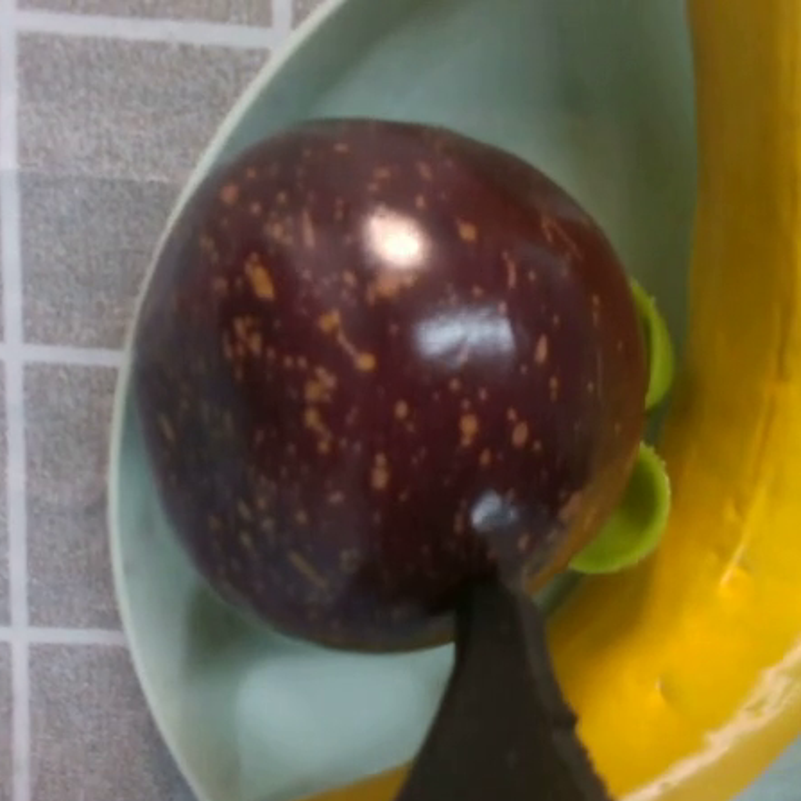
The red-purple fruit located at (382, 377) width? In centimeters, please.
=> I'd say 6.2 cm.
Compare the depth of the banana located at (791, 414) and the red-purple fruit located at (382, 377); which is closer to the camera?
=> The red-purple fruit is closest.
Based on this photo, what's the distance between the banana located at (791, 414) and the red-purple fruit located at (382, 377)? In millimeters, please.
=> Looks like 55 mm.
